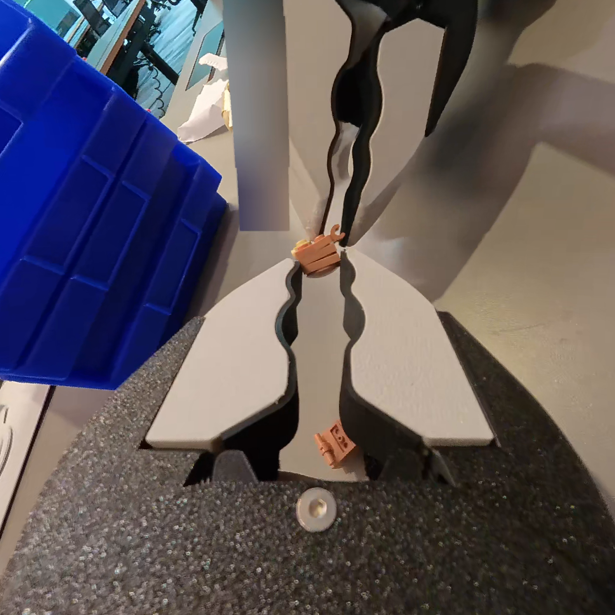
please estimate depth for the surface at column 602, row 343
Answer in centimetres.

13.1 cm.

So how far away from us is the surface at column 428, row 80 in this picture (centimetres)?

12.5 cm.

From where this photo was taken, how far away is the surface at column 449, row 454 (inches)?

2.5 in.

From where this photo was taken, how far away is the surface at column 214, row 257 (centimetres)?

31.7 cm.

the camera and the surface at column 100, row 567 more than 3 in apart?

Nope.

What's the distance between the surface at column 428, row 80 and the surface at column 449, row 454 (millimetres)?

135 mm.

